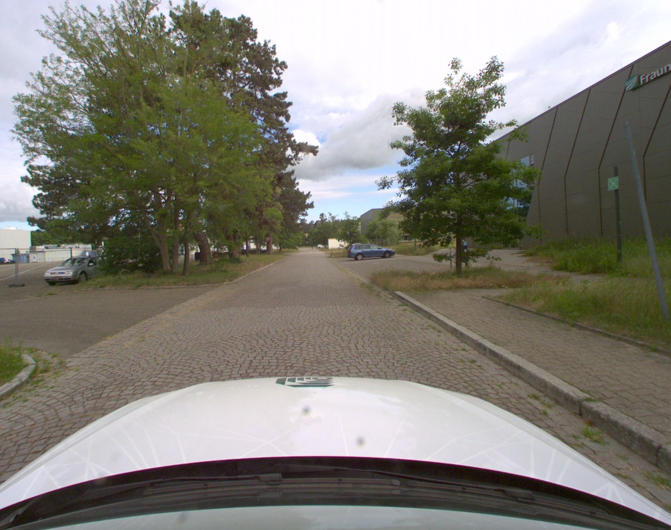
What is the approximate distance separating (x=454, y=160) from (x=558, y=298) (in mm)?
6637

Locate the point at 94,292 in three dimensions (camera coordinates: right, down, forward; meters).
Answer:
(-10.27, 1.16, 13.92)

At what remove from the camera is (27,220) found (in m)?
18.8

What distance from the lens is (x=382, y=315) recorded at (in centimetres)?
761

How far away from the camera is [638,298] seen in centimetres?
559

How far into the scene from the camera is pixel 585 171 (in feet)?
76.4

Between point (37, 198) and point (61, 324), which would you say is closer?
point (61, 324)

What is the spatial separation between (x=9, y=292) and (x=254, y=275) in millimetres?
11893

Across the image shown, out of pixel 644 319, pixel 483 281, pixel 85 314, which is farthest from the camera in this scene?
pixel 483 281

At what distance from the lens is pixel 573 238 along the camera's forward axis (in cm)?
2012

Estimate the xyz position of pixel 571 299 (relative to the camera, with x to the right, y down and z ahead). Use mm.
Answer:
(3987, 552, 6469)

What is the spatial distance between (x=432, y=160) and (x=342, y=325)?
7.40 meters

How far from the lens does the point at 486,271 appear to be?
1242 cm

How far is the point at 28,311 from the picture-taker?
30.4ft

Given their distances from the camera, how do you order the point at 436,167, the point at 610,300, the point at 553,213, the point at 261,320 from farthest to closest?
1. the point at 553,213
2. the point at 436,167
3. the point at 261,320
4. the point at 610,300

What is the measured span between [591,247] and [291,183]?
4041 centimetres

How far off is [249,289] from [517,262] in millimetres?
13775

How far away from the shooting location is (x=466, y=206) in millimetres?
10560

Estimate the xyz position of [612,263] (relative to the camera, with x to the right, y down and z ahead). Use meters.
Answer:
(9.29, -0.08, 12.90)

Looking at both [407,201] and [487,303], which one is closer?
[487,303]

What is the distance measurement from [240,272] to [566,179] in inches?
881

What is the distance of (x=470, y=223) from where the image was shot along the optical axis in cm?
1251

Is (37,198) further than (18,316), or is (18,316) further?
(37,198)
